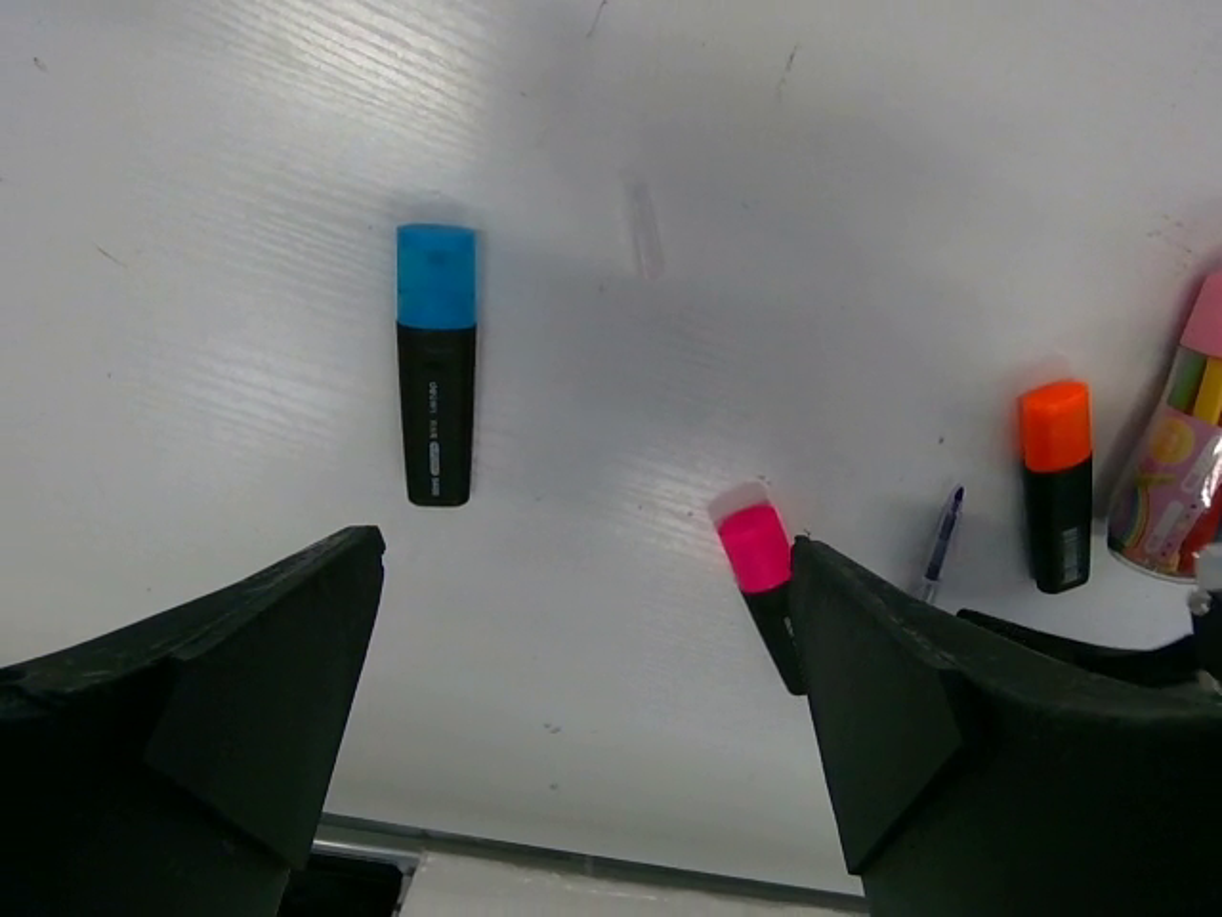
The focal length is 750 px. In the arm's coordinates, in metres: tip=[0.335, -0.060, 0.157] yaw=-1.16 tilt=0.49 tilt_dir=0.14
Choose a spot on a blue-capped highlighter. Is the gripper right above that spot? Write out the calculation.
Blue-capped highlighter: pixel (436, 365)
Spot straight below the gripper: (542, 355)
Error right in the picture ≈ -0.038 m
Error up in the picture ≈ 0.001 m
Picture right, in the arm's axes = (cos(yaw), sin(yaw)) = (cos(-1.16), sin(-1.16)) = (0.399, -0.917)
Picture up, in the arm's axes = (-sin(yaw), cos(yaw)) = (0.917, 0.399)
Move = error right × picture right + error up × picture up = -0.038 × (0.399, -0.917) + 0.001 × (0.917, 0.399) = (-0.014, 0.035) m
Goal = tip + move = (0.335, -0.060) + (-0.014, 0.035) = (0.321, -0.025) m
Length of the move = √((-0.014)² + 0.035²) = 0.038 m
Lined up (within 0.02 m)? 0.038 ≥ 0.02, so no
